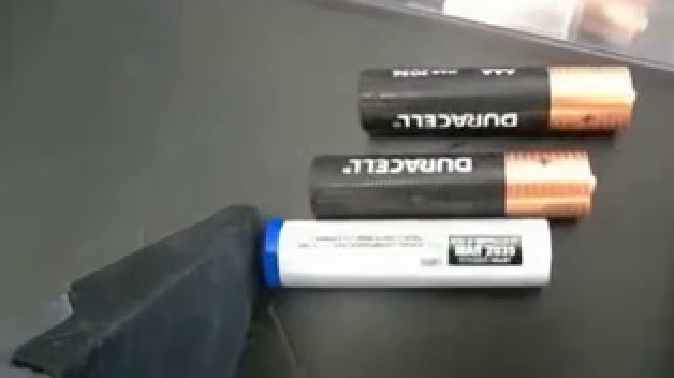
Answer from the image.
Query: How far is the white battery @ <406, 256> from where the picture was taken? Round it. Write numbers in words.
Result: Ten centimetres
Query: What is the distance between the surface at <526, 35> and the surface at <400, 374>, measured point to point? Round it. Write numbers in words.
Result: Six centimetres
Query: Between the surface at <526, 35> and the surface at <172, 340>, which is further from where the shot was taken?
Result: The surface at <526, 35>
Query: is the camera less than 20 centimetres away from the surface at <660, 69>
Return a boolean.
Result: True
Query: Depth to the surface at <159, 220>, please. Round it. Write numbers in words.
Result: Eleven centimetres
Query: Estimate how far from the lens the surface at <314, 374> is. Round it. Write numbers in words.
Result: Ten centimetres
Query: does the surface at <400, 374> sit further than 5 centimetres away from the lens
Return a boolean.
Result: True
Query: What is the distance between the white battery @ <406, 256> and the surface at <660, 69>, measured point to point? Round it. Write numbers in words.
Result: Five centimetres
